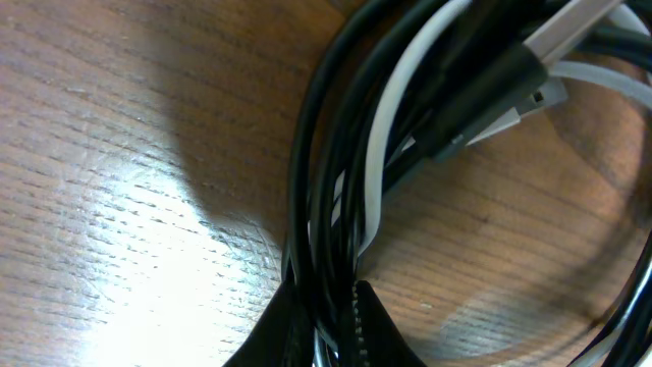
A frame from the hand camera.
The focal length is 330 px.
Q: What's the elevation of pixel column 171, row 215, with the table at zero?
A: It's 0.0 cm up.
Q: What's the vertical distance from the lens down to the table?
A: The camera is at 7.8 cm.
